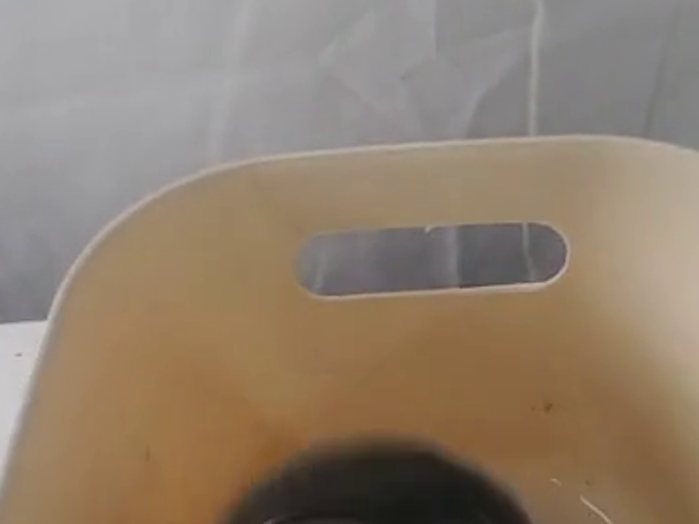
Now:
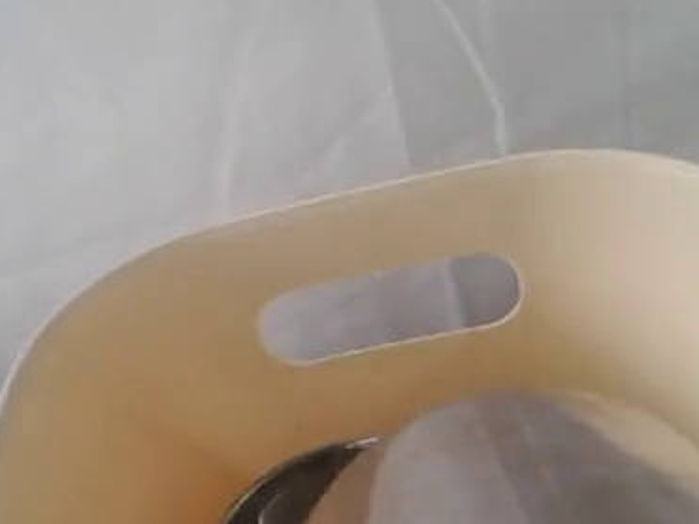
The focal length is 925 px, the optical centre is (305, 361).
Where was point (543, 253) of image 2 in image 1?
[595, 225]
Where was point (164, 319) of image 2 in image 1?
[204, 250]
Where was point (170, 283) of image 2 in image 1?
[215, 215]
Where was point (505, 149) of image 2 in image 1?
[540, 49]
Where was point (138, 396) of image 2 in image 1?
[170, 324]
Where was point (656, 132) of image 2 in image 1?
[694, 51]
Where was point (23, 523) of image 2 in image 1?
[71, 475]
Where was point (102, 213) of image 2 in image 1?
[104, 62]
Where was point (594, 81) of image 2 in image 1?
out of view
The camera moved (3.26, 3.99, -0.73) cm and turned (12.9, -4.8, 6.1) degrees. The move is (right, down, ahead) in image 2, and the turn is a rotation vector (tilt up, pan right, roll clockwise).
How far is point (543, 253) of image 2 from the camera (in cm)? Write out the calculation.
In image 1: (595, 225)
Lens distortion: small
Corrected for the turn = (595, 225) rotated by (-12.9, 4.8, -6.1) degrees = (673, 398)
Disparity in y = 398 − 253 = 145 px
Pixels from centre = 398 − 361 = 37 px
Depth = (focal length × move down − pixels from centre × move ahead) / disparity = (925 × 3.99 − 37 × (-0.73)) / 145 = (3690.75 − (-27.01)) / 145 = 3717.76 / 145 = 25.6 cm
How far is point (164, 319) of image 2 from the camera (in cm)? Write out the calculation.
In image 1: (204, 250)
Lens distortion: small
Corrected for the turn = (204, 250) rotated by (-12.9, 4.8, -6.1) degrees = (282, 466)
Disparity in y = 466 − 319 = 147 px
Pixels from centre = 466 − 361 = 105 px
Depth = (focal length × move down − pixels from centre × move ahead) / disparity = (925 × 3.99 − 105 × (-0.73)) / 147 = (3690.75 − (-76.65)) / 147 = 3767.4 / 147 = 25.6 cm
